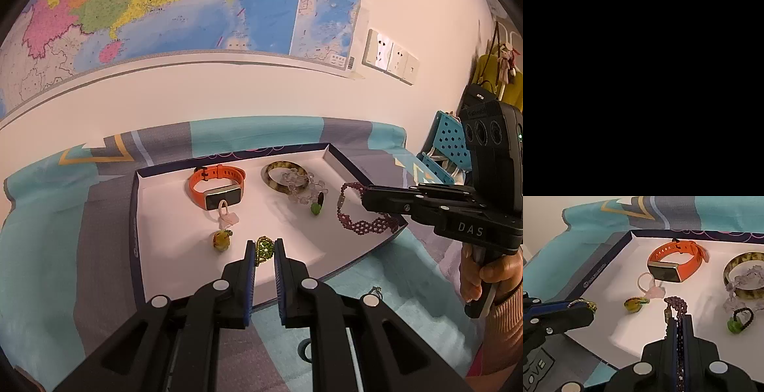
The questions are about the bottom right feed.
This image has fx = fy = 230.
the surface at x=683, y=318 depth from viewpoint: 4.6 in
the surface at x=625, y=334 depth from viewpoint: 9.7 in
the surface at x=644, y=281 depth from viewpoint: 11.5 in
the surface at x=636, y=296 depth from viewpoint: 11.0 in
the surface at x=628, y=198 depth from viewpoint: 16.6 in
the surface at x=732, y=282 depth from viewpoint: 8.5 in
